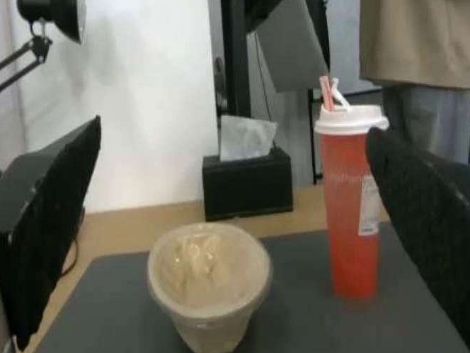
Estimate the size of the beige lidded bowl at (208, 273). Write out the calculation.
Actual size ≈ 17.1 cm
Edges: (177, 228), (247, 328)
Size in pixels = √((247 − 177)² + (328 − 228)²) = 122 px
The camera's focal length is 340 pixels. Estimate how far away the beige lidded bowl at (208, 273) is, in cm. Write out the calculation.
Distance from the camera = focal length × actual size ÷ size in pixels = 340 × 17.1 ÷ 122 = 47.7 cm
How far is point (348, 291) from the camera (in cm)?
45.7
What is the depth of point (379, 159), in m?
0.117
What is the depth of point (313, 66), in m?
1.911
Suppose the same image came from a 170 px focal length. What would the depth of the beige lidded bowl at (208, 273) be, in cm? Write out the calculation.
Distance from the camera = focal length × actual size ÷ size in pixels = 170 × 17.1 ÷ 122 = 23.8 cm
